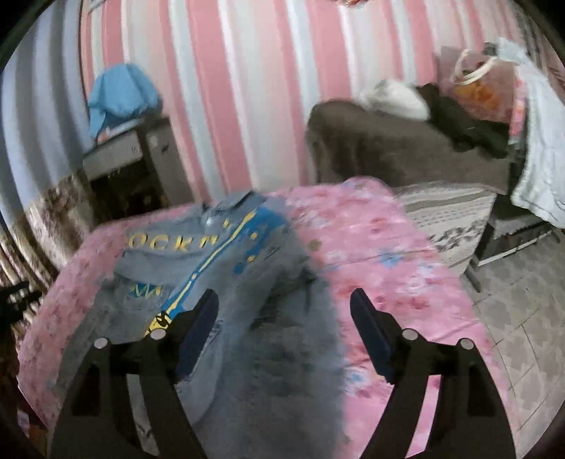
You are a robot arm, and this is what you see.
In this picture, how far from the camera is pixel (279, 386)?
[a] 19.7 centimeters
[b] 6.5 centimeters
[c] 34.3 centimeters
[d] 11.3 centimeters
a
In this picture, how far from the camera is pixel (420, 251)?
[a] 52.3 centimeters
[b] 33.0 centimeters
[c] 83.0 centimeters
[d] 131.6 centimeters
b
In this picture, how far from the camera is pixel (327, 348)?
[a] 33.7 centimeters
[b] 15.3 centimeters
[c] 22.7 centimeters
c
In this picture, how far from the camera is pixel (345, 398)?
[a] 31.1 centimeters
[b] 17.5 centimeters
b
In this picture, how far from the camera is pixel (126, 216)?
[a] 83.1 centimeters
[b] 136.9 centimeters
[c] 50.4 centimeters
a
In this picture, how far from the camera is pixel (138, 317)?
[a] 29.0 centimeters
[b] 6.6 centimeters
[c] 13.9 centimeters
a
